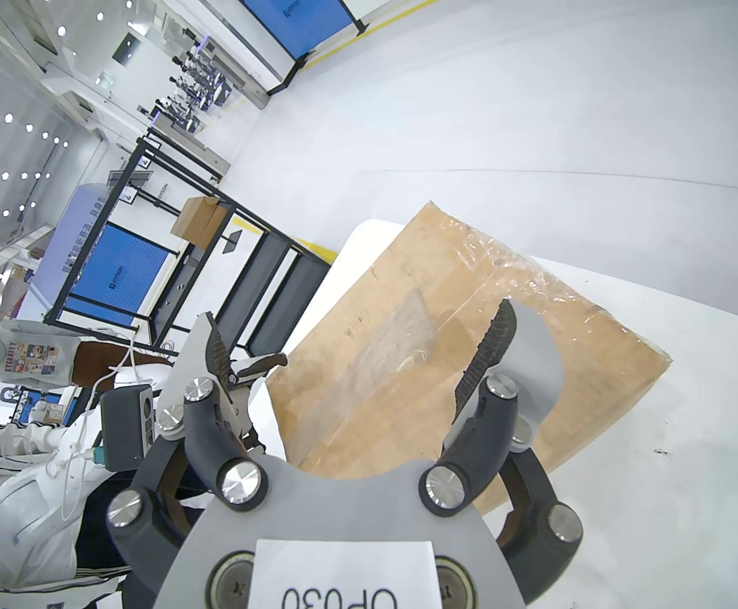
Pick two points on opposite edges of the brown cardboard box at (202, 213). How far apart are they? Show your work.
Real size ≈ 21.0 cm
Opposite edges: (188, 241), (211, 197)
Apparent size = √((211 - 188)² + (241 - 197)²) = 50 px
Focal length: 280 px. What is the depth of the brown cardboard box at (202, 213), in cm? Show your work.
Distance = focal length · real size / apparent size = 280 · 21.0 / 50 = 117.6 cm
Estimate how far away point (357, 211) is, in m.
1.66
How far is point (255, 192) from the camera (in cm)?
285.1
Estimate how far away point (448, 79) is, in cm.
160.2
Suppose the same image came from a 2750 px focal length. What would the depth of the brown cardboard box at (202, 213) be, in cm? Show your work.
Distance = focal length · real size / apparent size = 2750 · 21.0 / 50 = 1155.0 cm
